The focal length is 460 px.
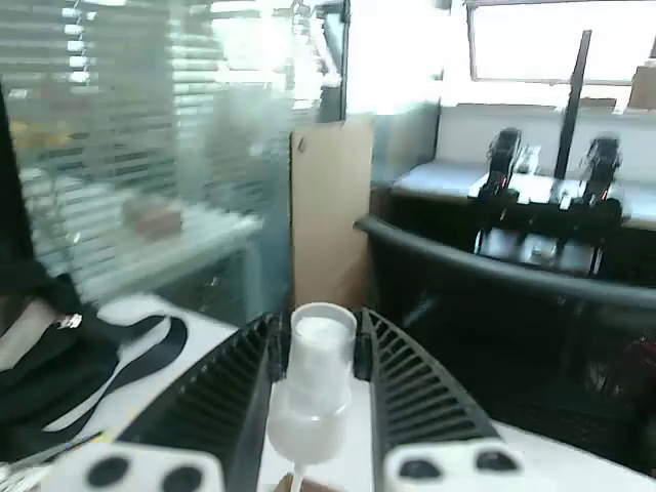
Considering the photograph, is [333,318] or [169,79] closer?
[333,318]

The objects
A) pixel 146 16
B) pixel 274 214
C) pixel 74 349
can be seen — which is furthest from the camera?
pixel 274 214

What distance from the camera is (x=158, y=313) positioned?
0.793 meters

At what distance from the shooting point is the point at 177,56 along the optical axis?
3.121ft

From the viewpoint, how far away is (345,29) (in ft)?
4.511

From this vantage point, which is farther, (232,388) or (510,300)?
(510,300)

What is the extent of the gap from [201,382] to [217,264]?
106.8cm

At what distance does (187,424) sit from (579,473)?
544 millimetres

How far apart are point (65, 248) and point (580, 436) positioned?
3.046ft

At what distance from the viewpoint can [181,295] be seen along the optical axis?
1054 mm

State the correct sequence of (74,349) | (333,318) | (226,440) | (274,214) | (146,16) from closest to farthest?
(226,440) < (333,318) < (74,349) < (146,16) < (274,214)

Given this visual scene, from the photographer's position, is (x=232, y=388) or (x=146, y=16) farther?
(x=146, y=16)

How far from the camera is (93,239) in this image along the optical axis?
852 mm

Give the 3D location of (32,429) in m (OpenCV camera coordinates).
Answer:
(-0.329, 0.215, 0.527)

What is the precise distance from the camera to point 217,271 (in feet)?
3.757

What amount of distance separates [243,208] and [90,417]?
2.253 feet

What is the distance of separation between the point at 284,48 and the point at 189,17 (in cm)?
31.5

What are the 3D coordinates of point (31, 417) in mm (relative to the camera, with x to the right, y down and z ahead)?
(-335, 204, 536)

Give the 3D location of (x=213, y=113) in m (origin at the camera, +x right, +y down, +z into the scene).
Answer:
(-0.244, -0.287, 1.049)

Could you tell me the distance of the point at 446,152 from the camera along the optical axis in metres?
2.240

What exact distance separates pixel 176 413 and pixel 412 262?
33.74 inches

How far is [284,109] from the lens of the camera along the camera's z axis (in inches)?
49.26

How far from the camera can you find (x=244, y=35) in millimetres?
1092
